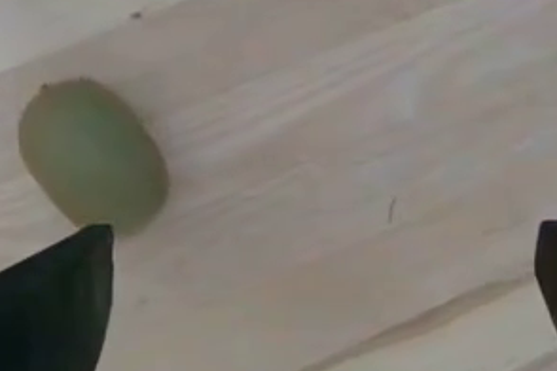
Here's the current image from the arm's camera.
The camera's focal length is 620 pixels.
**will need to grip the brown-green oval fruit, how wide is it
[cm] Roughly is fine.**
5 centimetres

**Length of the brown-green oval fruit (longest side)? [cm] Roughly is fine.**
7 centimetres

